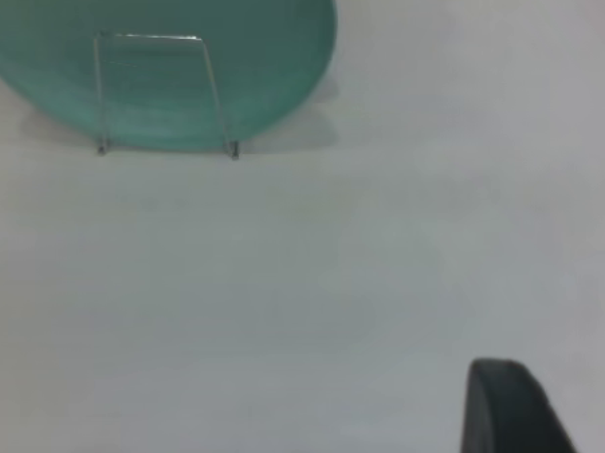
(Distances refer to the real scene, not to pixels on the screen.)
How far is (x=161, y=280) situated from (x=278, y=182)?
0.316 feet

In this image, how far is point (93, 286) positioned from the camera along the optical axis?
462mm

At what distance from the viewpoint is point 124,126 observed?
20.12 inches

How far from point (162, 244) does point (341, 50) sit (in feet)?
0.628

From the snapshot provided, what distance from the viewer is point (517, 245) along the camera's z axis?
49.1 cm

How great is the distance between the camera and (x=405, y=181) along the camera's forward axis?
510mm

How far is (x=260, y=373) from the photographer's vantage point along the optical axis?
17.35 inches

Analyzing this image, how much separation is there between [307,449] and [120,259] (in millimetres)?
153

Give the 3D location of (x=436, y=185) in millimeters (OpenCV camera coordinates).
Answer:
(83, -25, 509)

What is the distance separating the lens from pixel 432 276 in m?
0.477

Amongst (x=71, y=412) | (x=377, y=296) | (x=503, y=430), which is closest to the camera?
(x=503, y=430)

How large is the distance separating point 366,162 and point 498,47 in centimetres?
13.7

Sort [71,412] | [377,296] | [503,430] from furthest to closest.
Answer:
[377,296] → [71,412] → [503,430]

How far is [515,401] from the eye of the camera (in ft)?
0.365

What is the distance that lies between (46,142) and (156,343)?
0.158 metres

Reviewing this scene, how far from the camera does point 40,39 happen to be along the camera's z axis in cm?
46.3

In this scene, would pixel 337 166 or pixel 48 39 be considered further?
pixel 337 166

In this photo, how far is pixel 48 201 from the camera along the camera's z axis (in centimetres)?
48.9

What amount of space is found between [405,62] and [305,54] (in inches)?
4.46

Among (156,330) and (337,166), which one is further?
(337,166)

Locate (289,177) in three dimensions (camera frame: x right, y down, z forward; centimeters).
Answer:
(-0.8, -3.1, 50.7)

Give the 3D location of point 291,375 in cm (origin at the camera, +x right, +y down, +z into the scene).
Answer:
(-0.6, 8.1, 44.1)

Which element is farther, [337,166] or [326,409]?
[337,166]
